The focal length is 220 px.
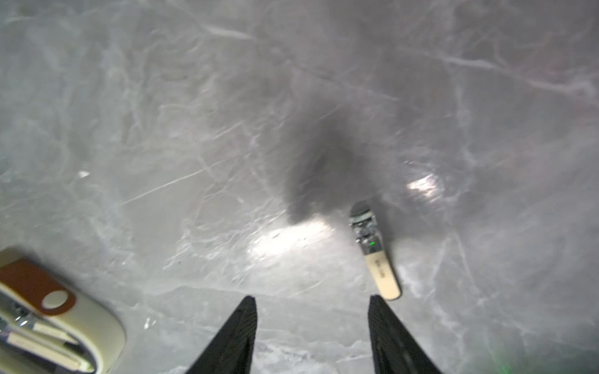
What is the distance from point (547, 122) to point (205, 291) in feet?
0.665

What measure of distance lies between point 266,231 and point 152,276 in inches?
3.75

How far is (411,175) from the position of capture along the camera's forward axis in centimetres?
10.6

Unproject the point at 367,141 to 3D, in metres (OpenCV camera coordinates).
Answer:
(0.033, -0.021, 0.104)

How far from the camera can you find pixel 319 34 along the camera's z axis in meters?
0.093

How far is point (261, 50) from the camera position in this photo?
0.323ft

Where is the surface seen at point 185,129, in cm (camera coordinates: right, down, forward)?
(-6.1, -2.9, 11.6)

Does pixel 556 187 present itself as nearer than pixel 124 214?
Yes

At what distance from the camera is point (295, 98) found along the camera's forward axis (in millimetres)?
103

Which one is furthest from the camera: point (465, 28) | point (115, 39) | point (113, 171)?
point (113, 171)

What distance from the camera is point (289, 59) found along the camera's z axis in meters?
0.098

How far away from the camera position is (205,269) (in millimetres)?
145

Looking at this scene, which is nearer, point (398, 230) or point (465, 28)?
point (465, 28)

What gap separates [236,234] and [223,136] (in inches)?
2.17

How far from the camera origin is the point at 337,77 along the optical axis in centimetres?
9.7

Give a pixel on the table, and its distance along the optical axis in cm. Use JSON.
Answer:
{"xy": [154, 129], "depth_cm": 11.9}

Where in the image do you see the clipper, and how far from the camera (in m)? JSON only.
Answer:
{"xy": [375, 257], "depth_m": 0.122}

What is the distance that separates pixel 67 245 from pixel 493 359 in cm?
29.3

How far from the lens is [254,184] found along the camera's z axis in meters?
0.120
